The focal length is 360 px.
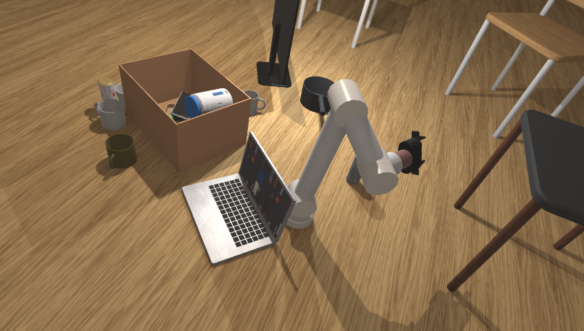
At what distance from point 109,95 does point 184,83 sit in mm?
307

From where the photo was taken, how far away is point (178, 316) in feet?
3.068

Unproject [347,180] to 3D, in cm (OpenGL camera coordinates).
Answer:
(21.5, -5.7, -139.4)

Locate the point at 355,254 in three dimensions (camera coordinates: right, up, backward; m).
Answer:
(0.205, -0.288, -1.171)

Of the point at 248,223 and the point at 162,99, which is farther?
the point at 162,99

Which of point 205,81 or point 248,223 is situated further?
point 205,81

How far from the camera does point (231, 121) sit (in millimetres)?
1307

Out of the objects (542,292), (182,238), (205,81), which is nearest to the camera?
(182,238)

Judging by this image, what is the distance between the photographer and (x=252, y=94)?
159.8 centimetres

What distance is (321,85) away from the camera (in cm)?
178.4

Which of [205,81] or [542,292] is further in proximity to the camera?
[205,81]

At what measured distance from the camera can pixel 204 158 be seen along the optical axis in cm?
133.5

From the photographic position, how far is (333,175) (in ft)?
4.645

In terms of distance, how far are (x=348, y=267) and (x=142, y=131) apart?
92.7 centimetres

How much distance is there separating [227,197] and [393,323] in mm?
644

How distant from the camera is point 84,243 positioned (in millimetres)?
1032

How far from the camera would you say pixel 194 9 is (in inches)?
89.21

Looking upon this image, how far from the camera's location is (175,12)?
7.164 ft

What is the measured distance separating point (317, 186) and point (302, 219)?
0.495 ft

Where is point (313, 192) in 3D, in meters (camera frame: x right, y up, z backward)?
(0.067, -0.084, -1.118)

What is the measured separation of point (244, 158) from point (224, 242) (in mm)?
307

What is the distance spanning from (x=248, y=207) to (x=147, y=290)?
0.397 meters

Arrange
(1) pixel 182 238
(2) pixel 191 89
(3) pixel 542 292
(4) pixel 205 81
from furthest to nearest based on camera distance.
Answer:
(2) pixel 191 89, (4) pixel 205 81, (3) pixel 542 292, (1) pixel 182 238
